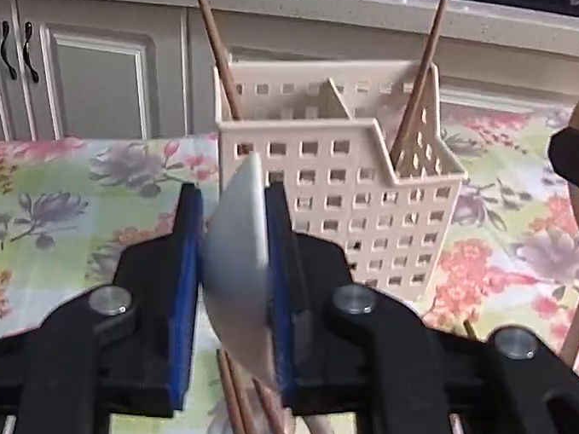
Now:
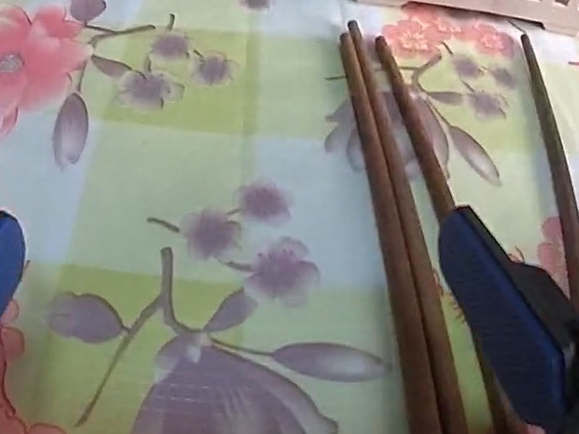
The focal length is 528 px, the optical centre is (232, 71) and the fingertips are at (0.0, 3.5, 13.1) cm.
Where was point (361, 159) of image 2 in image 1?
out of view
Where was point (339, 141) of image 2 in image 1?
[217, 428]
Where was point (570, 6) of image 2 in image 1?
[403, 284]
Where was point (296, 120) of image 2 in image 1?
[187, 417]
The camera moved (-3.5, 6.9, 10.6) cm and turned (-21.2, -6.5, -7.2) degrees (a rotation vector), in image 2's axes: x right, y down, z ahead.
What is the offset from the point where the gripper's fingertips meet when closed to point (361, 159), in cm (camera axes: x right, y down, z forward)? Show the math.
In image 1: out of view, so can't triangulate
Depth by eye ≈ 18.4 cm
Right of the camera = (x - centre x) × depth / focal length = (361 - 232) × 18.4 / 528 = 4.5 cm
Down from the camera = (y - centre y) × depth / focal length = (159 - 71) × 18.4 / 528 = 3.1 cm
From the fingertips = (right, down, depth) - fingertips = (4.5, 3.1, 18.4) - (0.0, 3.5, 13.1) = (4.5, -0.4, 5.3) cm
Between the fingers? no
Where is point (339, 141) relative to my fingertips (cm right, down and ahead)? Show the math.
In image 1: (217, 428)
Lens distortion: too large to triangulate
Depth by eye ≈ 19.0 cm
Right of the camera = (x - centre x) × depth / focal length = (339 - 232) × 19.0 / 528 = 3.9 cm
Down from the camera = (y - centre y) × depth / focal length = (141 - 71) × 19.0 / 528 = 2.5 cm
From the fingertips = (right, down, depth) - fingertips = (3.9, 2.5, 19.0) - (0.0, 3.5, 13.1) = (3.9, -1.0, 5.9) cm
Between the fingers? no
